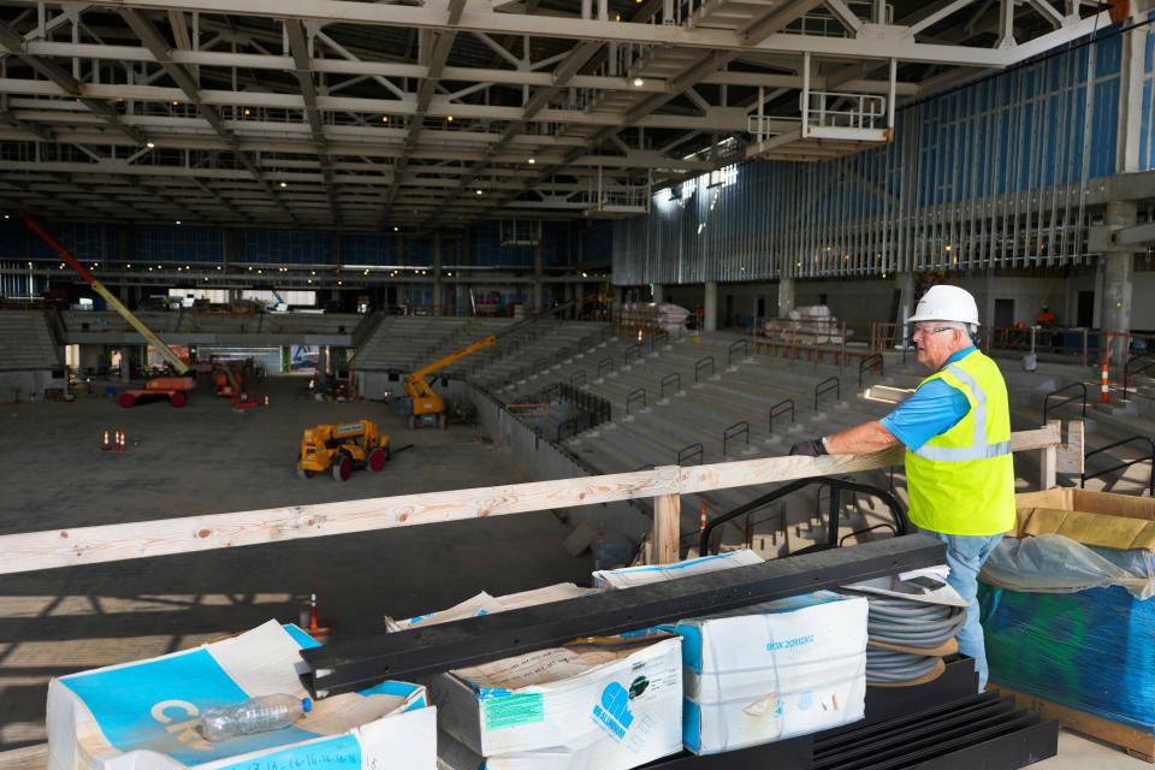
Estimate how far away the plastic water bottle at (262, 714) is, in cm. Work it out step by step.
Edge pixels: (198, 726), (312, 704)
Physical size ≈ 31.7 cm
Apparent size = √((312 - 198)² + (726 - 704)²) = 116 px
Focal length ≈ 850 px
Distance = focal length · physical size / apparent size = 850 · 31.7 / 116 = 232.3 cm
